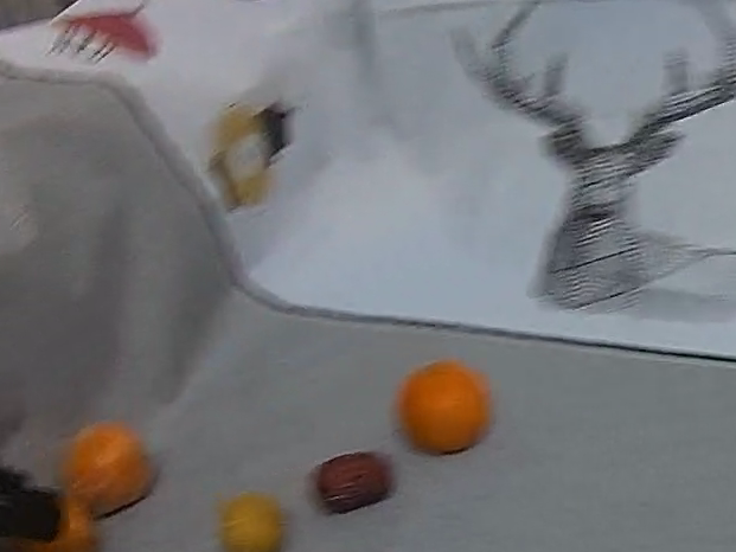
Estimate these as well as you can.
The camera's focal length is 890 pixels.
**Question:** If you rotated this photo by 180 degrees, would the orange located at (443, 408) be the lower of the two, compared with the deer?
**Answer:** no

**Question:** If a person has spotted the deer, is looking rightward in the picture the right advice for finding the orange located at (443, 408)?
**Answer:** no

**Question:** Turn the image a quarter turn counterclockwise. Which of the deer or the orange located at (443, 408) would then be further right?
**Answer:** the orange

**Question:** Which side of the orange located at (443, 408), left or right in the image, would need padding to protect it from a sideways knock against the deer?
**Answer:** right

